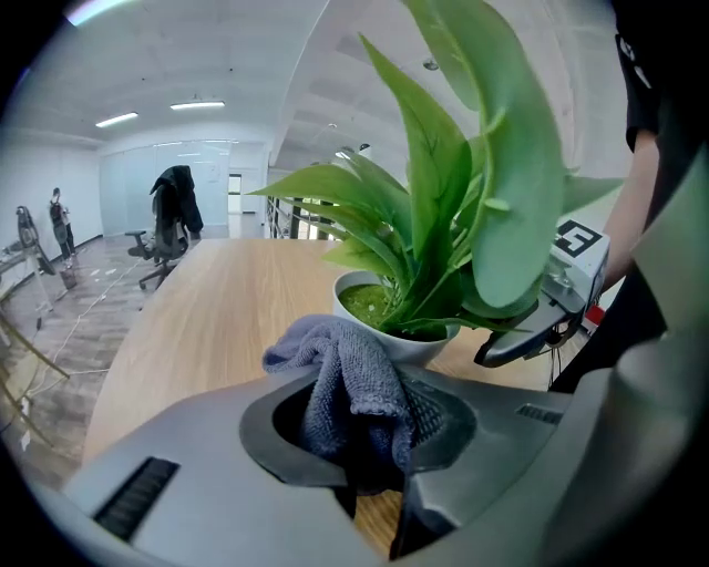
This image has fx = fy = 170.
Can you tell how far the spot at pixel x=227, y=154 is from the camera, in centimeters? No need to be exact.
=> approximately 308 centimeters
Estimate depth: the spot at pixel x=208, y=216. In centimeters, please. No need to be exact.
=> approximately 338 centimeters
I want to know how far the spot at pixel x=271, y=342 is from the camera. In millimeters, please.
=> approximately 201 millimeters
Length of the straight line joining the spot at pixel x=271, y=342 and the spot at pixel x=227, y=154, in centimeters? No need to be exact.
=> approximately 544 centimeters
